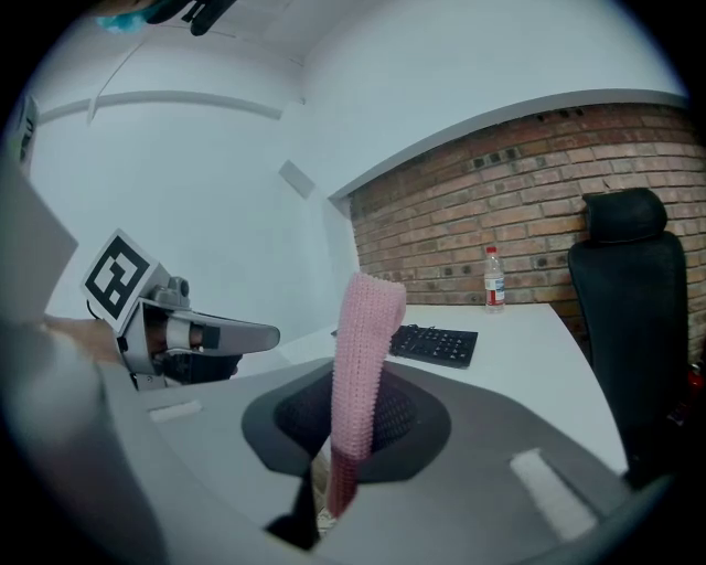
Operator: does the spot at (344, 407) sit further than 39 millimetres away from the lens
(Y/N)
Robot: Y
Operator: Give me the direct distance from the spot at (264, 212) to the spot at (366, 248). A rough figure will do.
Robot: About 613 millimetres, straight-line.
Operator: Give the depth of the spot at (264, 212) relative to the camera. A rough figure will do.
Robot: Maybe 815 millimetres.
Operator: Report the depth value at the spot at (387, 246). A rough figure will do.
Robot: Roughly 860 millimetres from the viewpoint.
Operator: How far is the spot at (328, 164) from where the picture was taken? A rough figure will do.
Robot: Its depth is about 855 millimetres.
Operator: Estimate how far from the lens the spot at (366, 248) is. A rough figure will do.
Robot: About 966 millimetres from the camera.
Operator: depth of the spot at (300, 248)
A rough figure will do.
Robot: It's roughly 936 millimetres from the lens.
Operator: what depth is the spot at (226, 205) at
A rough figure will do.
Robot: The depth is 693 millimetres.
